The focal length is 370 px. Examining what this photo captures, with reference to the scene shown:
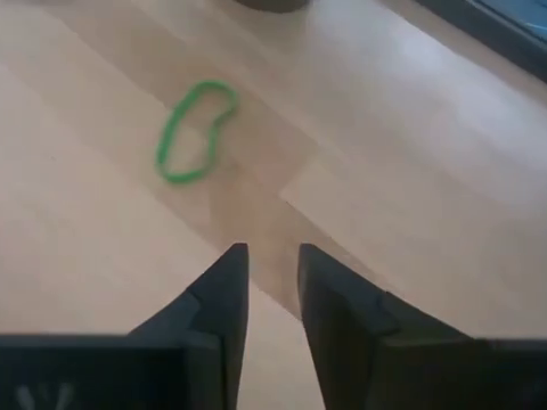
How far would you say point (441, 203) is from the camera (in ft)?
0.767

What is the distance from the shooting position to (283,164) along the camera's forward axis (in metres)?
0.217

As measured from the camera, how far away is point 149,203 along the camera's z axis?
0.185 m

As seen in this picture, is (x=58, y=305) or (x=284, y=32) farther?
(x=284, y=32)

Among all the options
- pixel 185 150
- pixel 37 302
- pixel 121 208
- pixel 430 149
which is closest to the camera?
pixel 37 302

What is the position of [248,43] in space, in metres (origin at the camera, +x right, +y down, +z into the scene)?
(-0.017, -0.112, 0.256)

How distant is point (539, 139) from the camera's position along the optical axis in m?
0.284

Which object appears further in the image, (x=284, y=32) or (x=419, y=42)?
(x=419, y=42)

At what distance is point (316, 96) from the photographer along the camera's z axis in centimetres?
24.9

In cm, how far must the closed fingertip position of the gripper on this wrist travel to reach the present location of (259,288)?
7.5

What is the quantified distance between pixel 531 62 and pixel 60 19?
0.355 meters

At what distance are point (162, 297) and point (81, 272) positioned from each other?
0.039 metres

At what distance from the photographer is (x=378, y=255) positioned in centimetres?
20.6

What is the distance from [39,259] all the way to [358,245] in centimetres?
15.9

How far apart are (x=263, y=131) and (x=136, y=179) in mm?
81

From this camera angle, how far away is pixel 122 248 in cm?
17.2

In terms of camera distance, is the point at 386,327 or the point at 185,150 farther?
the point at 185,150

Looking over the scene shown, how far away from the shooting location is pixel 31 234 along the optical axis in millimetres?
163

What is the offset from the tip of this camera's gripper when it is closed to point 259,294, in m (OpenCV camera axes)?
(-0.008, 0.025, 0.070)

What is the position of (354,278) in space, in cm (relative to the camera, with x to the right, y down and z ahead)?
(1.8, 1.6, 8.3)

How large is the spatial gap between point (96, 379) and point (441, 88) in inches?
12.01

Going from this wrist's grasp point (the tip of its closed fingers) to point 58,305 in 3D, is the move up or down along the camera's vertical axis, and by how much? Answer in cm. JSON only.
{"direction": "down", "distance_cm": 2.6}

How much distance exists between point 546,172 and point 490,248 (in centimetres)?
8.8

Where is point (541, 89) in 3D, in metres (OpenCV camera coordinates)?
(0.213, -0.092, 0.313)

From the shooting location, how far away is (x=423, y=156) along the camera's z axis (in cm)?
24.8

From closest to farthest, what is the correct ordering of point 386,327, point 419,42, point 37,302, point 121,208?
point 386,327, point 37,302, point 121,208, point 419,42

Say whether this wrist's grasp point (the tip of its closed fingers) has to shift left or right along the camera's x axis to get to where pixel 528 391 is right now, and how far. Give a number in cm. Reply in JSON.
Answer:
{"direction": "right", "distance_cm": 2.4}
